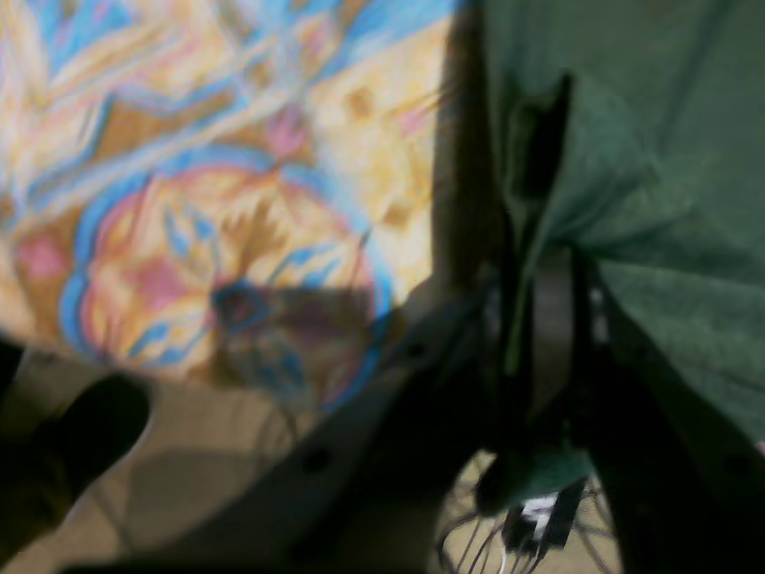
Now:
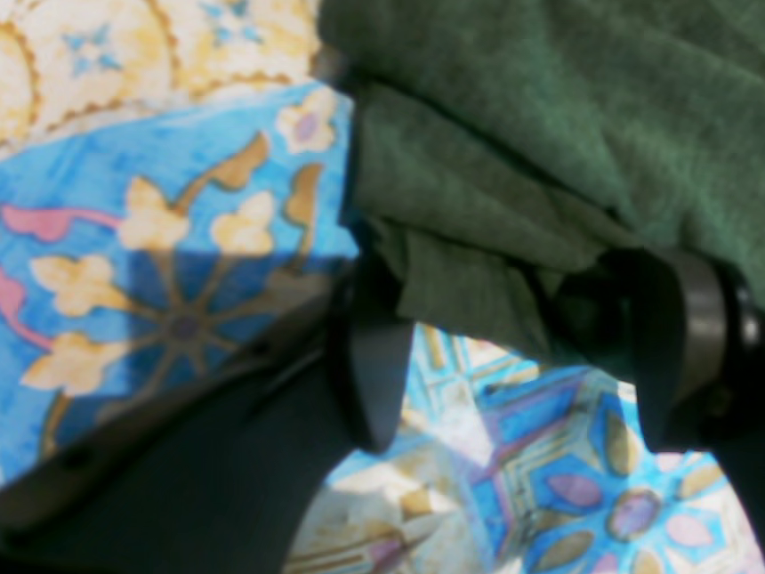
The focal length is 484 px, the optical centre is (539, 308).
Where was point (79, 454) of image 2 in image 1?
on the gripper
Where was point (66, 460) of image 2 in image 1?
on the gripper
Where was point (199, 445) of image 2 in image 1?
on the gripper
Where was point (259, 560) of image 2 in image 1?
on the gripper
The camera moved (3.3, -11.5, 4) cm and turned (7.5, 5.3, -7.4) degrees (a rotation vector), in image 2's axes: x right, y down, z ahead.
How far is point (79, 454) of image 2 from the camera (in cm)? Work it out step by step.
Same point in image 1: it moves with the camera, so can't triangulate
Estimated depth: about 5.3 cm
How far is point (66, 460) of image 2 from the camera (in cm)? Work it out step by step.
Same point in image 1: it moves with the camera, so can't triangulate
Estimated depth: about 5.2 cm
